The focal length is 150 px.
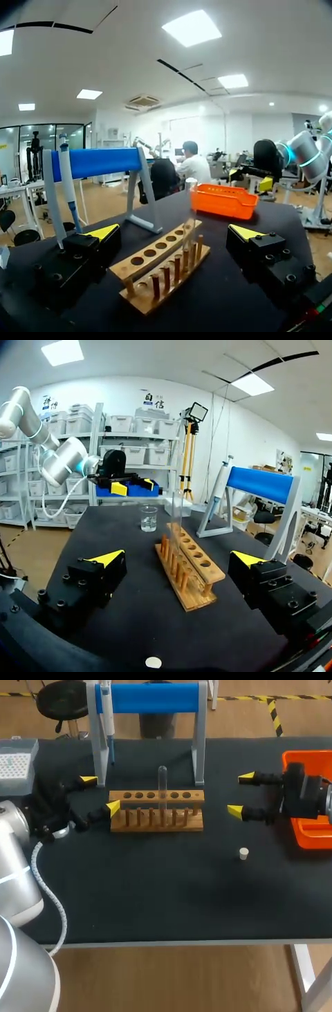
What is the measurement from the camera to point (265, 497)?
299 mm

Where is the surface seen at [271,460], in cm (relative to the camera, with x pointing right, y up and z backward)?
(294.8, 127.4, -317.7)

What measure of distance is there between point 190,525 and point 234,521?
1818 millimetres

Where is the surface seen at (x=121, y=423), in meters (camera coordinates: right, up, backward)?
(-0.595, 1.048, -1.597)

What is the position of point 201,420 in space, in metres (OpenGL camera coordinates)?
(0.464, 1.163, -1.698)

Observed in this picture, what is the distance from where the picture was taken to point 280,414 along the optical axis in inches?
84.62

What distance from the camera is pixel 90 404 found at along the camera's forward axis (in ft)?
5.81

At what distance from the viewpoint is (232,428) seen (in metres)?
2.60

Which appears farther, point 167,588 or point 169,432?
point 169,432

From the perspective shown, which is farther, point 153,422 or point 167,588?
point 153,422

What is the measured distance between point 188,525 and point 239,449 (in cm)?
298.9

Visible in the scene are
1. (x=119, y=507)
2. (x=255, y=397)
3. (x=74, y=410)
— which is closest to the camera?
(x=119, y=507)

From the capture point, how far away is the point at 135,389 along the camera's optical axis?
1.90 metres

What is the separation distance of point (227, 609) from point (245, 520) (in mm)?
2258

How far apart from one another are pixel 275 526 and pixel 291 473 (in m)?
2.76

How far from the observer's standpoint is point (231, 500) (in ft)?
1.68

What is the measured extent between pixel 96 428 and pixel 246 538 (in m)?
1.94

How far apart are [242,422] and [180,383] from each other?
166.0cm

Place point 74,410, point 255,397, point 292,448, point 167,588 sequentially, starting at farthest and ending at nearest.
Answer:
point 292,448 > point 255,397 > point 74,410 > point 167,588

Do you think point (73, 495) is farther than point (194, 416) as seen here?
Yes

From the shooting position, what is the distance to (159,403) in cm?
208.9

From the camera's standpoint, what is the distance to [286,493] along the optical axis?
0.24 m

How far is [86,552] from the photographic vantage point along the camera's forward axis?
37.6cm
